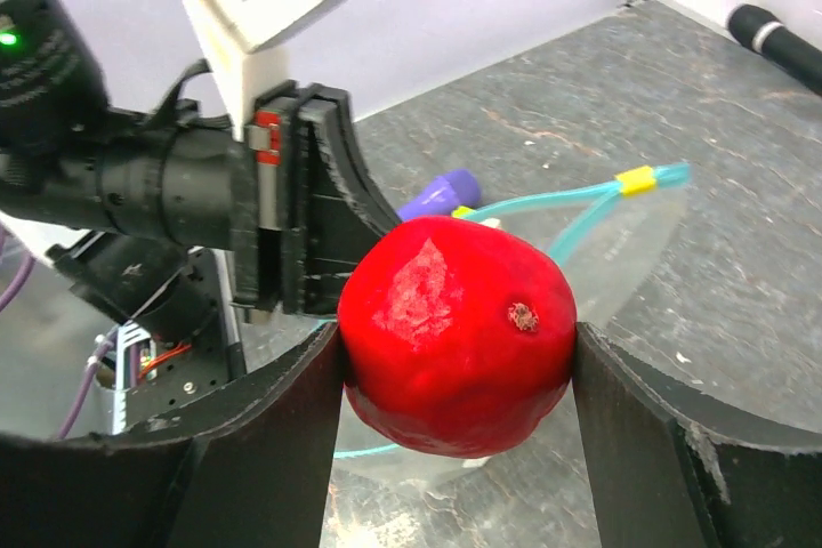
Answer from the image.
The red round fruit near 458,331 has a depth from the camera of 0.118 metres.
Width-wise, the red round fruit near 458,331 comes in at 0.064 metres.
